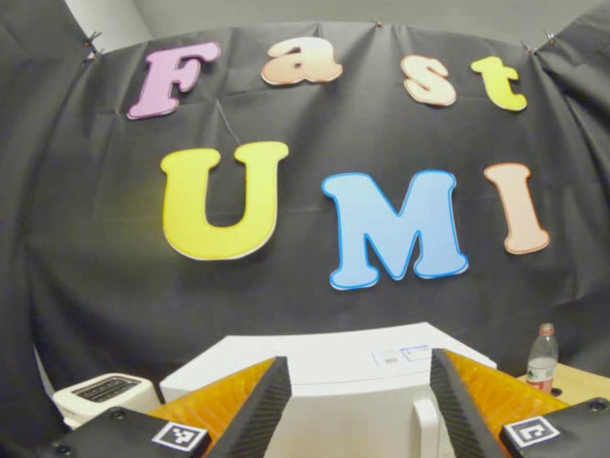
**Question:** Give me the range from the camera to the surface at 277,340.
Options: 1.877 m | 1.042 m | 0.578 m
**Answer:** 0.578 m

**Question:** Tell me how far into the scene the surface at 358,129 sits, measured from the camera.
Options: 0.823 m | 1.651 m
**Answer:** 0.823 m

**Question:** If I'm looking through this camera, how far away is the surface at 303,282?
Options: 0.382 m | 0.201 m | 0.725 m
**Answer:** 0.725 m

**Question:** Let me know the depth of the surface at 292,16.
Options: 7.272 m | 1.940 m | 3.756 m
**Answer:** 1.940 m

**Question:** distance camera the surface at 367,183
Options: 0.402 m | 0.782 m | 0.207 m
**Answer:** 0.782 m

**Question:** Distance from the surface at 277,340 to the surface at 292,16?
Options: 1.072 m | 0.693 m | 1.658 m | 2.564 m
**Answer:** 2.564 m

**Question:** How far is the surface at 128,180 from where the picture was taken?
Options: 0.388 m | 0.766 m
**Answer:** 0.766 m

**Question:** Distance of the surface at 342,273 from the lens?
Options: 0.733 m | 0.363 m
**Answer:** 0.733 m

